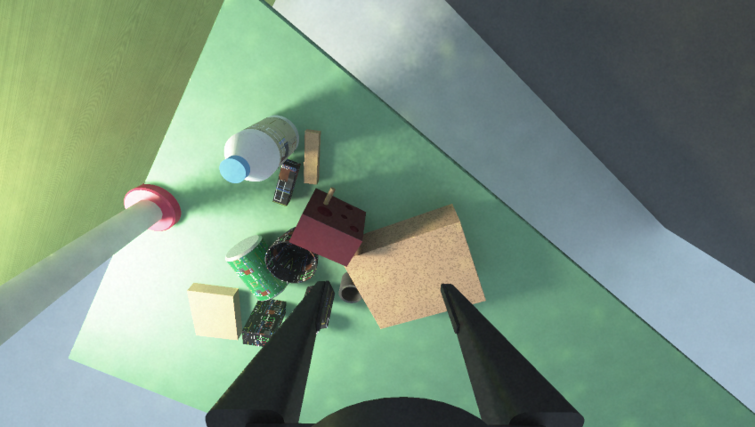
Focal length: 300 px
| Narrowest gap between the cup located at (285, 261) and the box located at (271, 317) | 130mm |
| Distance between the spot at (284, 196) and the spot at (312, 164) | 77mm |
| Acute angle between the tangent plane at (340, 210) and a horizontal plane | 90° |
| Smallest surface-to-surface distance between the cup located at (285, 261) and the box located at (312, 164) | 90mm |
